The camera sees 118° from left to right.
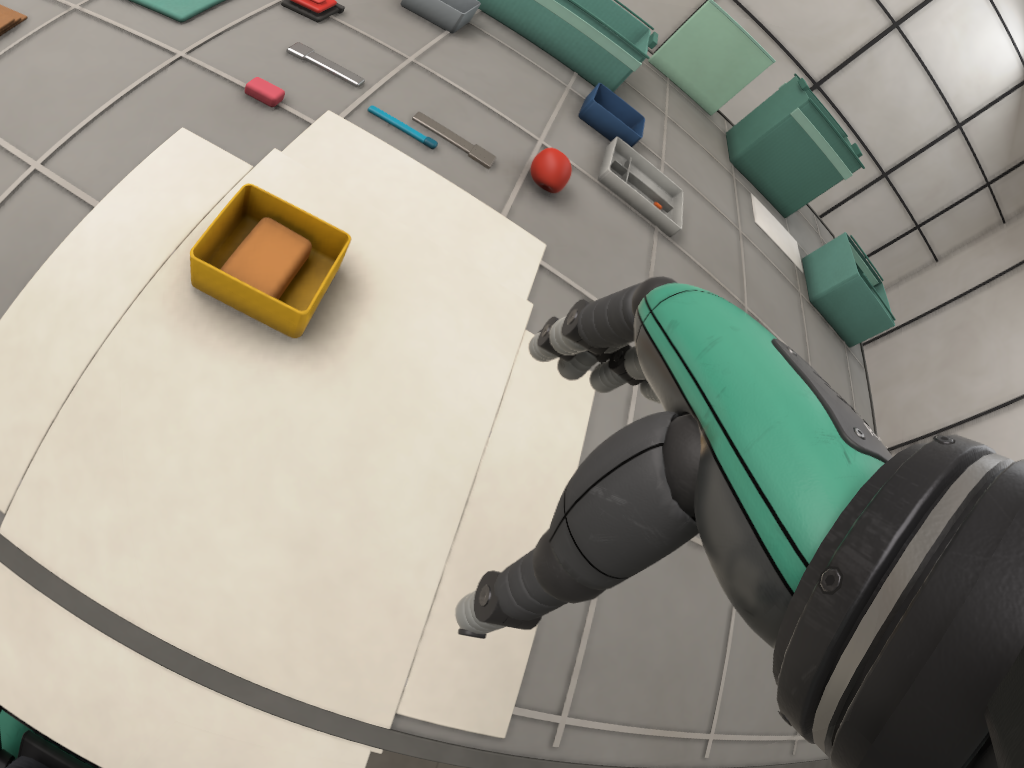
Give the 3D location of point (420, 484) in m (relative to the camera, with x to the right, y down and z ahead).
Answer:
(-0.082, 0.090, 0.436)

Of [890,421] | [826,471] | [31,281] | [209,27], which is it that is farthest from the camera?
[890,421]

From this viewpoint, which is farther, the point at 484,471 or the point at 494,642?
the point at 484,471

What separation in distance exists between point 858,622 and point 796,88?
147.9 centimetres

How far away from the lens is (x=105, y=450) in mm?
299

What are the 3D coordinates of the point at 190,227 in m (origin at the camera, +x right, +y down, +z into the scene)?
(-0.311, -0.151, 0.397)

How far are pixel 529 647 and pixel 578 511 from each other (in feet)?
1.279

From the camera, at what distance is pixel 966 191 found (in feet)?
5.440

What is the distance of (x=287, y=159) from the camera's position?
0.480 metres

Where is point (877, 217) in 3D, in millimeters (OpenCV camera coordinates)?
(1922, -875, 2028)

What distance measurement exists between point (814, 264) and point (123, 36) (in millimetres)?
1549

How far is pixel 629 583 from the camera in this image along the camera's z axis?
0.518 m

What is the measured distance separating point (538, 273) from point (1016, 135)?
2706mm

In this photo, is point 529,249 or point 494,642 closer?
point 494,642

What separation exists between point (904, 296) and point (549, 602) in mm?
3091

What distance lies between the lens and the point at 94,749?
205 mm

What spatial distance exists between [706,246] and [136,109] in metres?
0.957

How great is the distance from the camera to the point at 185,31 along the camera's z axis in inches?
18.20

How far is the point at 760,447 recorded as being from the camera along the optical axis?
0.078 meters

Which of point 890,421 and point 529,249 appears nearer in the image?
point 529,249

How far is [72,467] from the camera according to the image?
0.279m

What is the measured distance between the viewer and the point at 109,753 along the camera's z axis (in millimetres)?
210

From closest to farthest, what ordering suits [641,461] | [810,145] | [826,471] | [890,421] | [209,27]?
[826,471], [641,461], [209,27], [810,145], [890,421]
